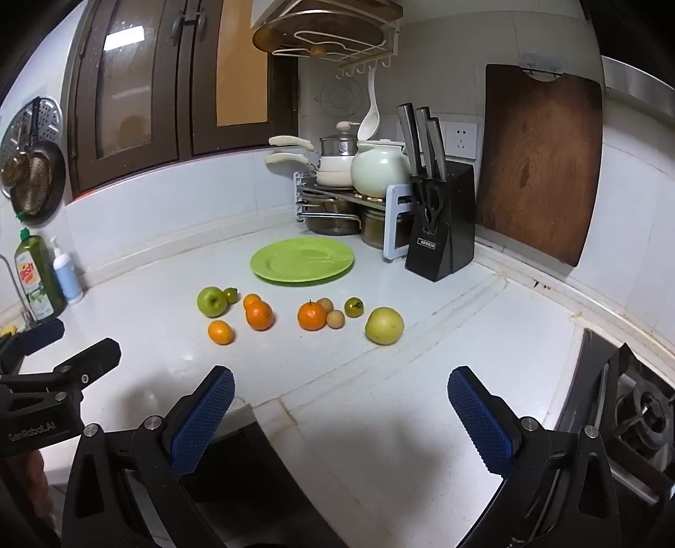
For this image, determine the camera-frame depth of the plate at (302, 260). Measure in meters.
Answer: 0.563
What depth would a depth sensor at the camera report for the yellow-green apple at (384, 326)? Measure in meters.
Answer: 0.326
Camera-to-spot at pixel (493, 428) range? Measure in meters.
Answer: 0.065
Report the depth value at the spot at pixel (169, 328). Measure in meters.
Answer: 0.362
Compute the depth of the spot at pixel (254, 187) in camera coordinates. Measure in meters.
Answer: 0.707
